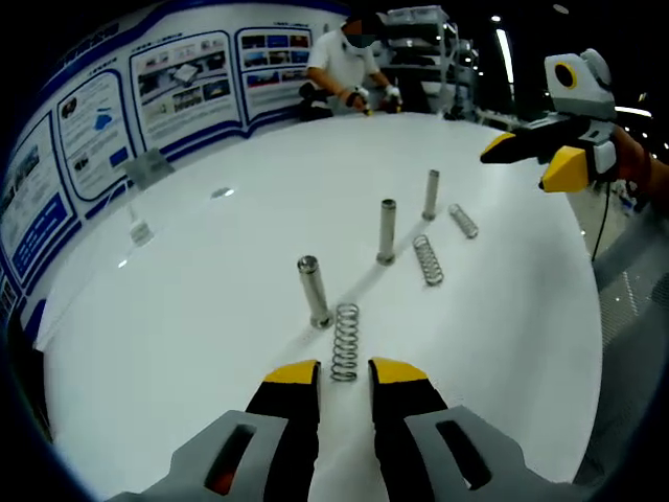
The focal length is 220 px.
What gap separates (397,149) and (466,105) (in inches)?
137.63

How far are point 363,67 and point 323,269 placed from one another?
1.611 m

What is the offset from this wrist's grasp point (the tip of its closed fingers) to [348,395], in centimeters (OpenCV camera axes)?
(0.2, 2.4, -0.2)

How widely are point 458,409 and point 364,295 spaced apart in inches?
4.66

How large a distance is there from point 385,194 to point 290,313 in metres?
0.211

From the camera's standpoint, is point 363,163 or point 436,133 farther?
point 436,133

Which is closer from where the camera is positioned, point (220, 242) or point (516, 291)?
point (516, 291)

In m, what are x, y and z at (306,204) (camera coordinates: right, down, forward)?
(-0.044, -0.070, 0.290)

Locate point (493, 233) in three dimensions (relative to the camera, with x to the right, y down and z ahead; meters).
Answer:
(0.181, -0.027, 0.214)

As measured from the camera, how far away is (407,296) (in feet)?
0.542

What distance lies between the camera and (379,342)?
0.456ft

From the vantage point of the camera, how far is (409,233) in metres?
0.224

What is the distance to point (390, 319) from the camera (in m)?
0.151

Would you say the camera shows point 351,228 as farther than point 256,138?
No

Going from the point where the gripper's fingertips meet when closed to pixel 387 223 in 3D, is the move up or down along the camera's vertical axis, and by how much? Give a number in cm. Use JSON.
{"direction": "up", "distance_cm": 8.4}

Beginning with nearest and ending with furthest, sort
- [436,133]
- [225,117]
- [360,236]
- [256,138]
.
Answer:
[360,236]
[436,133]
[256,138]
[225,117]

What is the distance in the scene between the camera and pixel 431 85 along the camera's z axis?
2.698 metres

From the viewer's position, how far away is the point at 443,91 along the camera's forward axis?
4.844 feet

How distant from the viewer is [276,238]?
0.236 meters

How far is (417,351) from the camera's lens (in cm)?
13.0

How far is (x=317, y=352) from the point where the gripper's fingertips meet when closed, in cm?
2.9

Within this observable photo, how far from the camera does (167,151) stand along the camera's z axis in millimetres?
1323

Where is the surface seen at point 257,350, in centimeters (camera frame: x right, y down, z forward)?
(-5.8, 6.7, 13.9)

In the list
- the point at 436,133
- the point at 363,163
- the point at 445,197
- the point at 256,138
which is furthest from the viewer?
the point at 256,138

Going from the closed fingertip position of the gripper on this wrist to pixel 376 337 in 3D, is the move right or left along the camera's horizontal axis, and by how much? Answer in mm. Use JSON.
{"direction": "right", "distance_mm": 22}

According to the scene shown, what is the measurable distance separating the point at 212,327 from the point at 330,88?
1349mm
